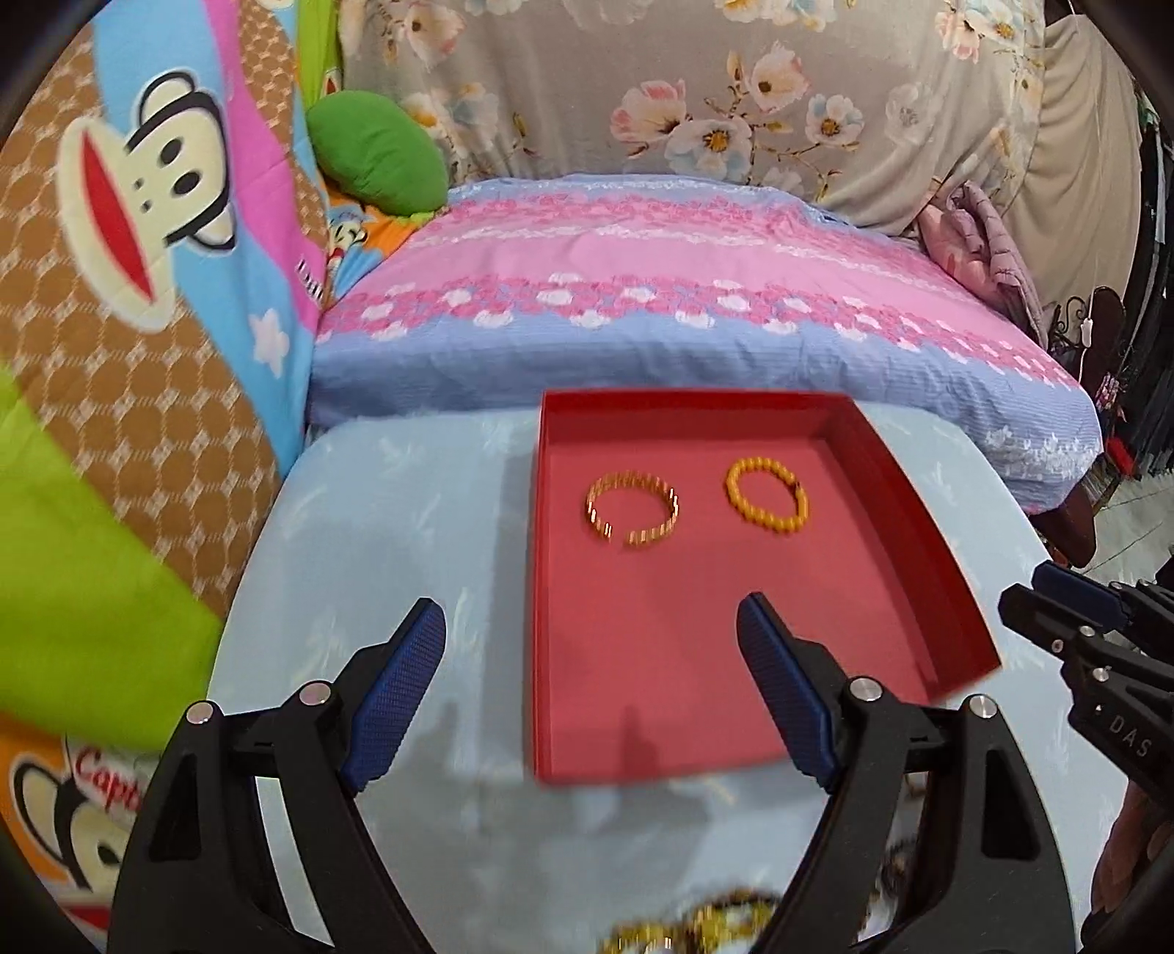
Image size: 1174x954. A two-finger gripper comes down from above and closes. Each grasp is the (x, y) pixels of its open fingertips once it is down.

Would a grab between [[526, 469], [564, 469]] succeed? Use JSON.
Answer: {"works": false, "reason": "off_balance"}

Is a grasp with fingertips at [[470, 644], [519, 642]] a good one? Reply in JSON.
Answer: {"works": false, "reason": "misses"}

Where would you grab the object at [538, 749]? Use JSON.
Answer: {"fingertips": [[518, 581], [564, 580]]}

